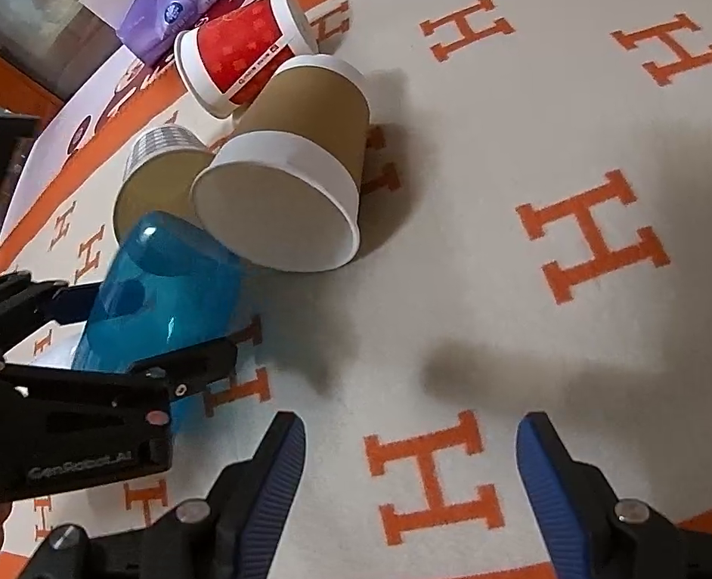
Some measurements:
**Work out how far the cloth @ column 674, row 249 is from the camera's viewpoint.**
The estimated depth of the cloth @ column 674, row 249 from the camera is 0.136 m.

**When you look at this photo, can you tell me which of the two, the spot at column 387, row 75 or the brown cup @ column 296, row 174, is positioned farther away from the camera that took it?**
Seen from the camera, of the spot at column 387, row 75 and the brown cup @ column 296, row 174 the further one is the spot at column 387, row 75.

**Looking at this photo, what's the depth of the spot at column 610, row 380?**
Along the camera's viewing axis, the spot at column 610, row 380 is 0.135 m out.

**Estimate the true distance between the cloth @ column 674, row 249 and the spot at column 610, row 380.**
Measured in 3D, the distance from the cloth @ column 674, row 249 to the spot at column 610, row 380 is 0.054 m.

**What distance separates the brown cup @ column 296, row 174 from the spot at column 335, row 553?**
Between the brown cup @ column 296, row 174 and the spot at column 335, row 553, the distance is 0.144 m.

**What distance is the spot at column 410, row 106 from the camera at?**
The depth of the spot at column 410, row 106 is 0.223 m.

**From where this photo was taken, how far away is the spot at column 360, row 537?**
The spot at column 360, row 537 sits 0.160 m from the camera.

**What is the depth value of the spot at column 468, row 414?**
As far as I can tell, the spot at column 468, row 414 is 0.157 m from the camera.

